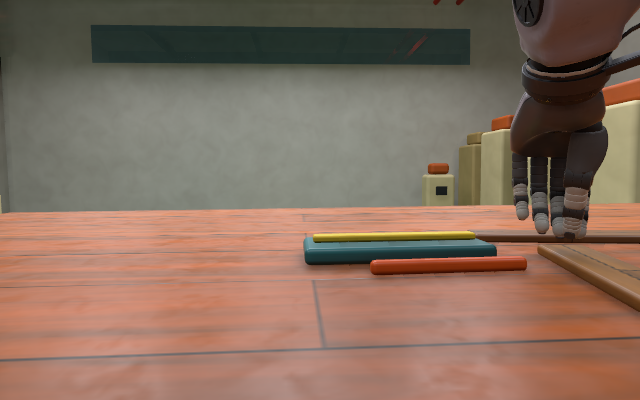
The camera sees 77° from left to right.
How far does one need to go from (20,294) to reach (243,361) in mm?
232

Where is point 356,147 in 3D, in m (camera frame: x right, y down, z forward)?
(0.684, -0.983, 7.596)

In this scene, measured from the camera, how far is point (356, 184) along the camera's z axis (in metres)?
7.643

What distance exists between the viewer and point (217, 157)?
7.456 meters

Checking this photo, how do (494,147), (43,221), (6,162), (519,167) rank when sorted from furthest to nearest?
1. (6,162)
2. (494,147)
3. (43,221)
4. (519,167)

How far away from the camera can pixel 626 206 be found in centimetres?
103.2

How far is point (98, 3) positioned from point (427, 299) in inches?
341.90

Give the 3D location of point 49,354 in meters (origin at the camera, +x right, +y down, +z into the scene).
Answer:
(-0.142, 0.081, 0.213)

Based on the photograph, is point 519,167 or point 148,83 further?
point 148,83

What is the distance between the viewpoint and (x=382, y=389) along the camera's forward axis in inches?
6.92

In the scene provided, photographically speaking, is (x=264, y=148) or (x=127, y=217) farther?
(x=264, y=148)

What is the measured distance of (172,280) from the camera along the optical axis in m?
0.359

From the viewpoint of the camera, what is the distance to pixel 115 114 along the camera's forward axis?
7297 mm

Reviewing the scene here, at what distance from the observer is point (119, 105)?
7.291 m

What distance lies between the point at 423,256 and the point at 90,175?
26.740 ft

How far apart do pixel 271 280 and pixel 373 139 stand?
7.423m

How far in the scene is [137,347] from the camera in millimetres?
221

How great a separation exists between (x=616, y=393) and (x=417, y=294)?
0.490 ft

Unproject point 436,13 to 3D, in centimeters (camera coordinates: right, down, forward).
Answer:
(216.0, -345.8, 751.8)

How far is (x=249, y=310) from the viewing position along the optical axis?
10.97 inches

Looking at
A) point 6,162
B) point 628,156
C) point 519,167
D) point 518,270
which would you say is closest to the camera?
point 518,270

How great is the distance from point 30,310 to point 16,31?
904.8 cm
